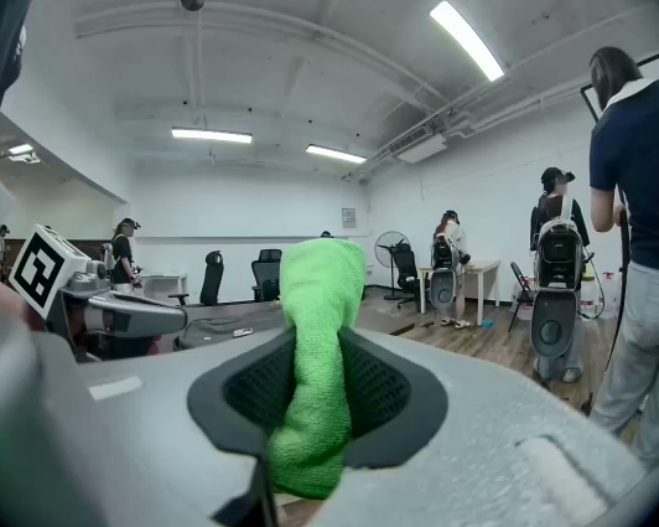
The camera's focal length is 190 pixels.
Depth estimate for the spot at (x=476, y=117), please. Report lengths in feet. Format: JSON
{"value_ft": 6.6}
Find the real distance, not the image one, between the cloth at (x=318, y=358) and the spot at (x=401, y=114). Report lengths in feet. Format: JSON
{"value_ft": 12.6}
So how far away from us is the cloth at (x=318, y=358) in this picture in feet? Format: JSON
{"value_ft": 0.3}
